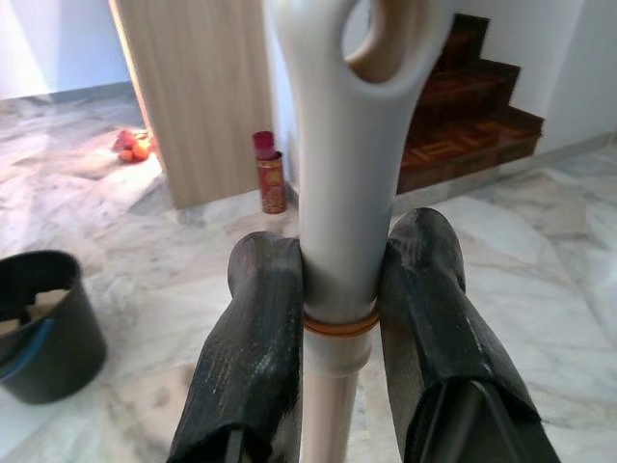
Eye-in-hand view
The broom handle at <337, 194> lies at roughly 3.0 in from the camera.
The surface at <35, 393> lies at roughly 35.6 in from the camera.
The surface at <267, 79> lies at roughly 58.3 in from the camera.
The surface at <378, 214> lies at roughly 3.2 in from the camera.
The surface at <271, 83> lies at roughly 58.1 in from the camera.
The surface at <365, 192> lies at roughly 3.0 in from the camera.
